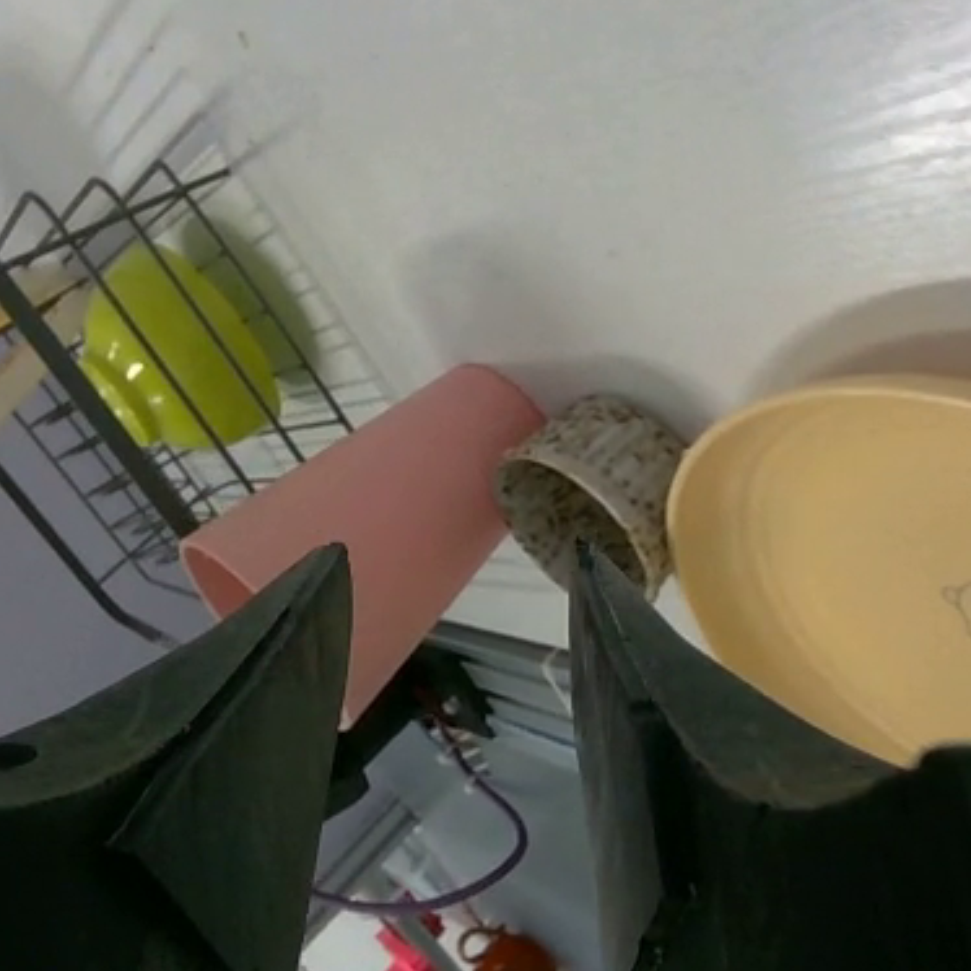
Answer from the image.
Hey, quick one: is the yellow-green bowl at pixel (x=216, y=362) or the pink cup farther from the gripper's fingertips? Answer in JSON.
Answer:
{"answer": "yellow-green bowl"}
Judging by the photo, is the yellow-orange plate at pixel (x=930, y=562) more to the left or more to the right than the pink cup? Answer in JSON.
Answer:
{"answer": "right"}
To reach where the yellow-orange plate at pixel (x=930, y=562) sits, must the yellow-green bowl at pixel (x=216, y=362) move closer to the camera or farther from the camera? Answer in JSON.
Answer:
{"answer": "closer"}
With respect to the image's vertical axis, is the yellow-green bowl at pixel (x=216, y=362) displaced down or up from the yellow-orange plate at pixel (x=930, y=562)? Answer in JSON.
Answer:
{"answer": "up"}
